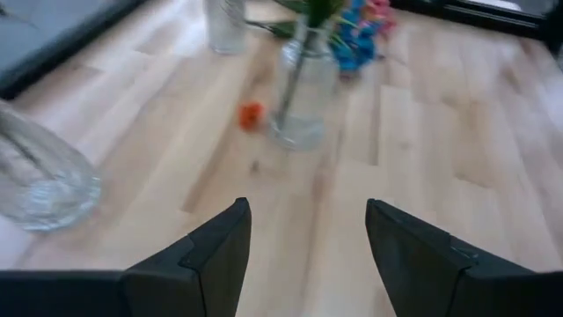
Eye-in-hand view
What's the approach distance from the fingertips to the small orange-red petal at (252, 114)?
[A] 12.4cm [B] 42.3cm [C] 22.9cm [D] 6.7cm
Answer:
C
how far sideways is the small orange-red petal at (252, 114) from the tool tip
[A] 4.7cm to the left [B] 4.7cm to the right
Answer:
A
